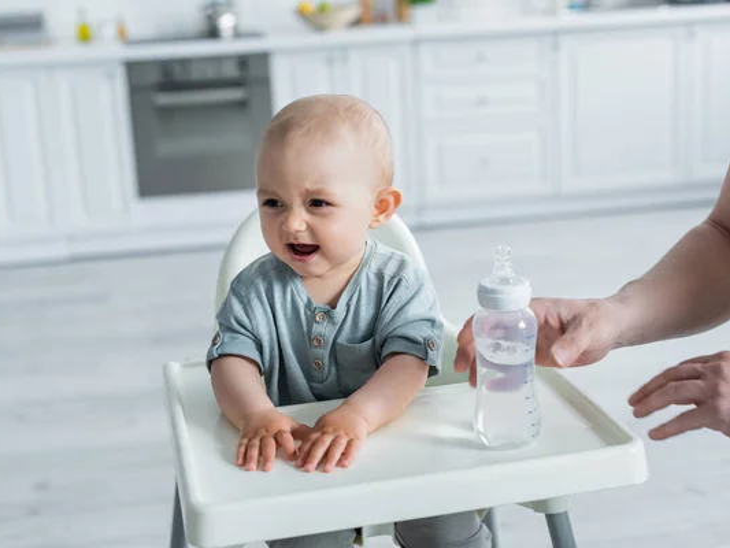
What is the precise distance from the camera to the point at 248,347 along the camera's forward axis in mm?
1189

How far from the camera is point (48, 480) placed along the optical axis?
2.39 meters

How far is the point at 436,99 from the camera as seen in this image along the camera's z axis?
4586 millimetres

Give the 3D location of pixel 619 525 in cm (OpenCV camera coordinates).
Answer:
(50, 50, 209)

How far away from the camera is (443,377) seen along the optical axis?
1.38m

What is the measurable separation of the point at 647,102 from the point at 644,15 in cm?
39

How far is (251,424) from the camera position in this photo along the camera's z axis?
1.08 m

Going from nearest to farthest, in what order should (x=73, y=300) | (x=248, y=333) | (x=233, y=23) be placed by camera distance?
(x=248, y=333) → (x=73, y=300) → (x=233, y=23)

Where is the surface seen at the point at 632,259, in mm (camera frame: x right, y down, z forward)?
(998, -54, 3943)

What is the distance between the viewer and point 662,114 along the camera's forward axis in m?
4.77

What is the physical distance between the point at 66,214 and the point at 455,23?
6.07 ft

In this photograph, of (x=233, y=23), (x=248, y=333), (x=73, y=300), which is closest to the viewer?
(x=248, y=333)

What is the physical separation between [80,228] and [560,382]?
3549 mm

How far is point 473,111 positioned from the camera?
15.2 feet

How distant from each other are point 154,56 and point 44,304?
1.16 meters

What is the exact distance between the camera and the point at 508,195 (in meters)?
4.71

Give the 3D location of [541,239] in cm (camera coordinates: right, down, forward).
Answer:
(73, -14, 434)

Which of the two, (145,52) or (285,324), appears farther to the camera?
(145,52)

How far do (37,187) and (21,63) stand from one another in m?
0.51

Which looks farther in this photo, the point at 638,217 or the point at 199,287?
the point at 638,217

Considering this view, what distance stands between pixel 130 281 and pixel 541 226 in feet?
5.82

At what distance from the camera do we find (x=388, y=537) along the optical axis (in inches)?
76.6

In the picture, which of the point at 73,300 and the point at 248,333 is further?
the point at 73,300
